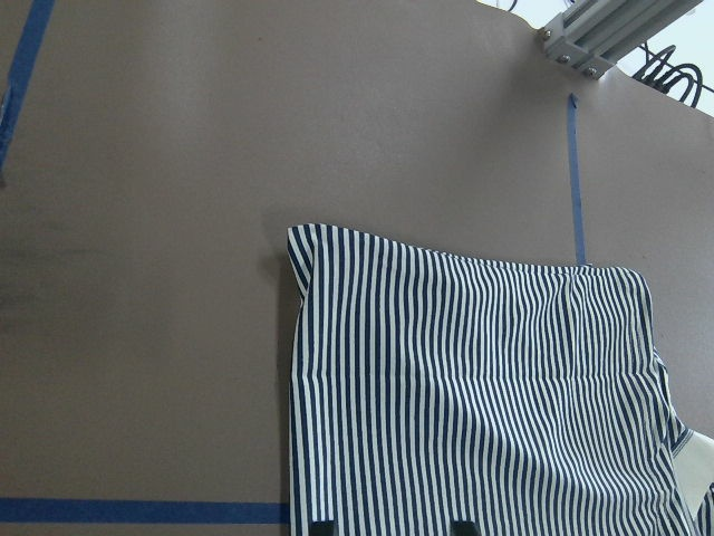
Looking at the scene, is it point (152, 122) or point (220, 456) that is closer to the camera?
point (220, 456)

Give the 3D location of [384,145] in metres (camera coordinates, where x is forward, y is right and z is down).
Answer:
(0.366, 0.019, -0.088)

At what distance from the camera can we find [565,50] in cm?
45.3

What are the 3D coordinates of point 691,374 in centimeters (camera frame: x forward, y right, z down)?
(44.5, 28.7, 8.9)

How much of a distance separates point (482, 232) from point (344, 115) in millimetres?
132

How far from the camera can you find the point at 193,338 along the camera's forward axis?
0.28 m

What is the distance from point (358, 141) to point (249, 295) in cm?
13.5

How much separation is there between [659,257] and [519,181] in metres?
0.16

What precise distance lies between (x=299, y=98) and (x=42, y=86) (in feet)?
0.49

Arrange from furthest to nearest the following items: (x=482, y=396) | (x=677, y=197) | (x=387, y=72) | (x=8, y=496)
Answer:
1. (x=677, y=197)
2. (x=387, y=72)
3. (x=482, y=396)
4. (x=8, y=496)

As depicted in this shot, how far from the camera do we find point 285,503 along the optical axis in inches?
10.84

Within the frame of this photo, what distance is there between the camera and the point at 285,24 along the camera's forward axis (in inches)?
14.04

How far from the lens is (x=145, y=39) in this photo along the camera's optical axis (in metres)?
0.31

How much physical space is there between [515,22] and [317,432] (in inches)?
15.43

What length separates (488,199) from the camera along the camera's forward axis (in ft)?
1.30

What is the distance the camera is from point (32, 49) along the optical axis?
0.920 ft

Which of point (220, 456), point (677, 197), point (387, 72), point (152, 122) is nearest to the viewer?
point (220, 456)

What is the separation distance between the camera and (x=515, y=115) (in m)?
0.43

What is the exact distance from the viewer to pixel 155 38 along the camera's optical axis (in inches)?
12.30

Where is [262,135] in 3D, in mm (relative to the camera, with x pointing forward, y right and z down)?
(327, -60, -85)

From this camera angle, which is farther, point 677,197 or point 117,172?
point 677,197

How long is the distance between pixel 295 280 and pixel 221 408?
0.276 feet

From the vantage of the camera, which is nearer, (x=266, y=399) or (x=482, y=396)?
(x=266, y=399)
